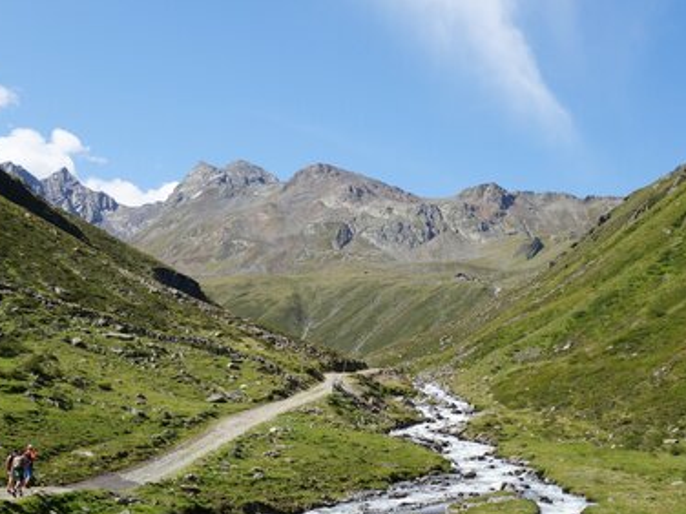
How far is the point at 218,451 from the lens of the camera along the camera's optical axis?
75586 millimetres

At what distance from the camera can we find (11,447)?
65.3m

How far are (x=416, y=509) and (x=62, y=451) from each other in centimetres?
3186

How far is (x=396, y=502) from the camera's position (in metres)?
68.2

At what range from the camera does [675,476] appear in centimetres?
6978

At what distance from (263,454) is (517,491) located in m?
25.4

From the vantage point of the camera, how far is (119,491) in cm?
5933

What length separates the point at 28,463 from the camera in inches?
2078

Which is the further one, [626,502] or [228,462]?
[228,462]

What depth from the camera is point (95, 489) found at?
57962 millimetres

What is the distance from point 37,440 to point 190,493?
16672mm

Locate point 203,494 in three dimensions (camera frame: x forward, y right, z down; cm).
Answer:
(6245, -1153, 1968)

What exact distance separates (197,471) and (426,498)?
820 inches

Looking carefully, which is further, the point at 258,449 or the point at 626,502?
the point at 258,449

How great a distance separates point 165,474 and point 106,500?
1017cm

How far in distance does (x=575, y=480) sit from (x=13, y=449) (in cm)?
5144

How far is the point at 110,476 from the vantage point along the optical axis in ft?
210

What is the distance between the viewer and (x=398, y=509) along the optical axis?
64.8 meters

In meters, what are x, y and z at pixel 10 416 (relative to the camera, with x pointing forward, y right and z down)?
(71.91, -31.60, 15.19)

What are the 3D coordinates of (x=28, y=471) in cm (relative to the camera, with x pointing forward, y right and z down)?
(5311, -2210, 1508)
